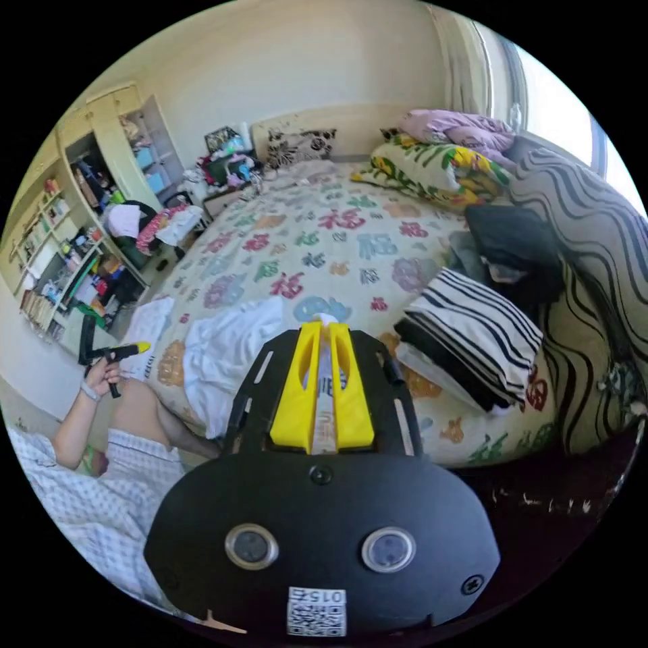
Which of these is closer to the viewer: pixel (165, 314) or pixel (206, 331)?
pixel (206, 331)
What's nearer the camera in this picture, pixel (465, 406) or pixel (243, 335)?
pixel (465, 406)
What depth does the camera see pixel (221, 334) at?
approx. 56.0 centimeters
